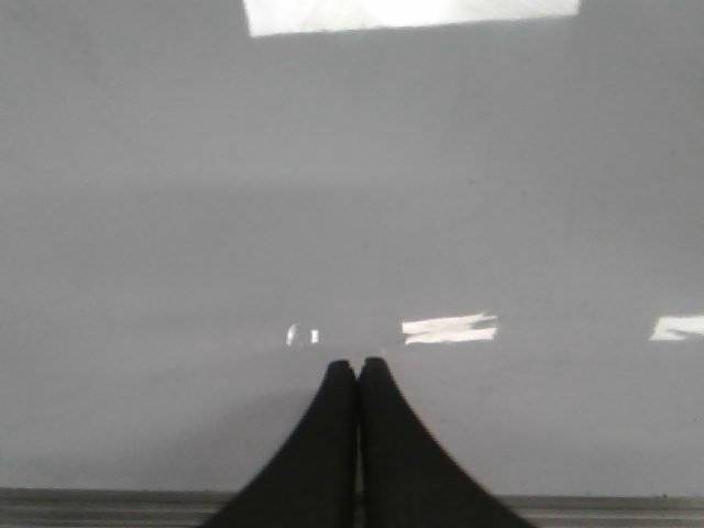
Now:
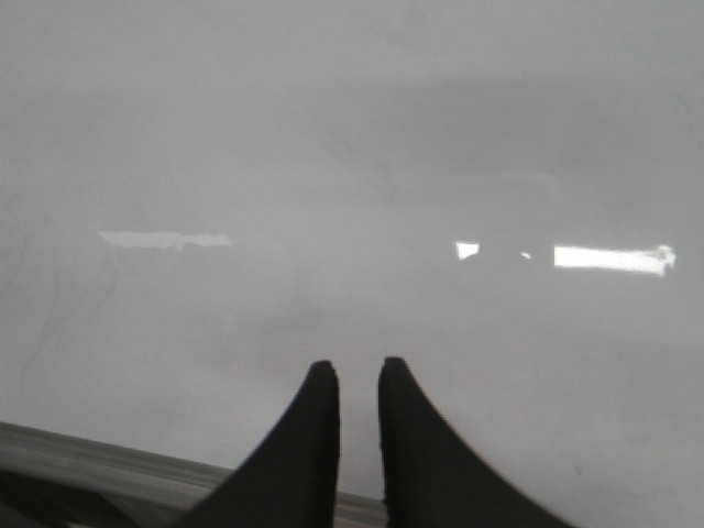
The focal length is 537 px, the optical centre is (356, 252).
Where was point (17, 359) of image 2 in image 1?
out of view
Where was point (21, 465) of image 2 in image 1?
out of view
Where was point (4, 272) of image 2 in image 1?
out of view
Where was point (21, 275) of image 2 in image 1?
out of view
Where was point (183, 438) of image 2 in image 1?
out of view
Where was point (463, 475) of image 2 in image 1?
on the gripper
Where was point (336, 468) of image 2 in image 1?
on the gripper
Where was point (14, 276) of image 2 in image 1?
out of view
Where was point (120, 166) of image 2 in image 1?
out of view
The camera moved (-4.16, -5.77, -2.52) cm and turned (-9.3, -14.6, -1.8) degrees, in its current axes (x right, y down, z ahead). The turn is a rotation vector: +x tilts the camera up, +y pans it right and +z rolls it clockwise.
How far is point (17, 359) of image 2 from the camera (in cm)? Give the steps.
In image 1: out of view, so can't triangulate
Depth by eye ~ 23.3 cm
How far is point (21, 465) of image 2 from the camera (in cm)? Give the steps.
In image 1: out of view, so can't triangulate
Depth by eye ~ 22.3 cm
